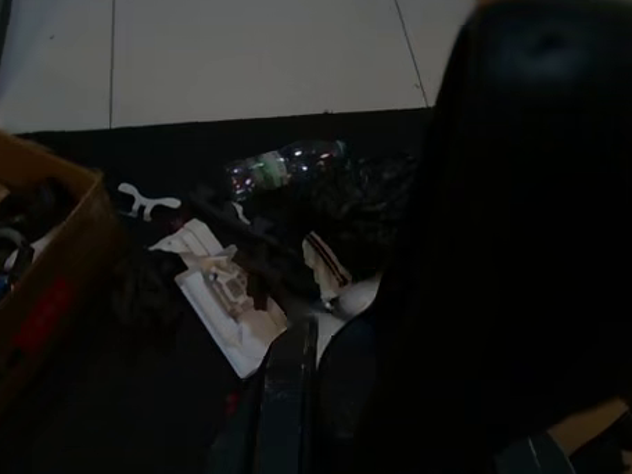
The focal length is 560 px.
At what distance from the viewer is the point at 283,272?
61.9 centimetres

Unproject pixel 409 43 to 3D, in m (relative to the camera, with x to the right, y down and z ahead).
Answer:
(0.146, -0.300, 0.879)

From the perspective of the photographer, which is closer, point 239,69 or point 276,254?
point 276,254

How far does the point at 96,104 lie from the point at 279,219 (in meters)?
0.329

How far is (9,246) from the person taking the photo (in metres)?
0.601

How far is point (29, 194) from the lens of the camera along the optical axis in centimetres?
60.2

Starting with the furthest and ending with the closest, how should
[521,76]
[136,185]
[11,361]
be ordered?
[136,185] > [11,361] > [521,76]

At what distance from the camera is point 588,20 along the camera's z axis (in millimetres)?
65

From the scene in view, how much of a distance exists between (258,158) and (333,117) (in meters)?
0.148

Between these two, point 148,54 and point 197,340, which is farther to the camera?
point 148,54

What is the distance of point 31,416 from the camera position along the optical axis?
573mm

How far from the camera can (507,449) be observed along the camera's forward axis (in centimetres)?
7.9

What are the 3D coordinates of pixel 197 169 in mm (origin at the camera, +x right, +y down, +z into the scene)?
(-153, -87, 732)

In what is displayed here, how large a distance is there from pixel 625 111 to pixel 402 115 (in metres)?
0.756

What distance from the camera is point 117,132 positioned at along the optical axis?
762 millimetres

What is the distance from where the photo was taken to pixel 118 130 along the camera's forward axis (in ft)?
2.505

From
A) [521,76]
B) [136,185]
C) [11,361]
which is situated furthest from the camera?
[136,185]

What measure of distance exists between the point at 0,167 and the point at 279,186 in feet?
1.038

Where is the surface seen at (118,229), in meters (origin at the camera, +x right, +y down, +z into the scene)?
(-0.218, -0.008, 0.623)

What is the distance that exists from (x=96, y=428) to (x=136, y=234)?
22.9 cm

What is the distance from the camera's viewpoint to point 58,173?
583 mm

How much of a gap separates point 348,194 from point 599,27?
554 millimetres

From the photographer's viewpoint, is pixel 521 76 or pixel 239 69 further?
pixel 239 69
